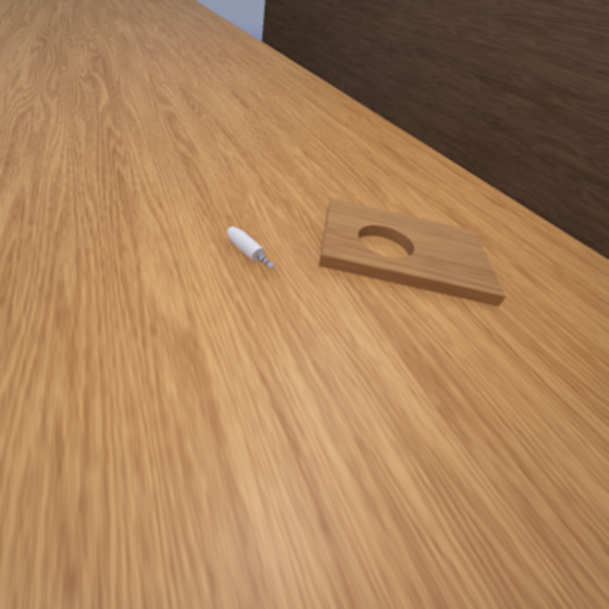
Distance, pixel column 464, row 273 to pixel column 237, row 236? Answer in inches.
5.7
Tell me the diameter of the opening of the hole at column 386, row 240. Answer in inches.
1.5
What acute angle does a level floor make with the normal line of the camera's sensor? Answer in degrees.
42
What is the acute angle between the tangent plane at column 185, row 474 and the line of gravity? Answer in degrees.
90
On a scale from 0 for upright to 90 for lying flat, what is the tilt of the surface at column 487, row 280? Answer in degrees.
90
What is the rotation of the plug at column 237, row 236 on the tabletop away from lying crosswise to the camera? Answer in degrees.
48
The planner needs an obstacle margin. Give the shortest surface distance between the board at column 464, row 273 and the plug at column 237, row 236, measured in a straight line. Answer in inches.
1.2
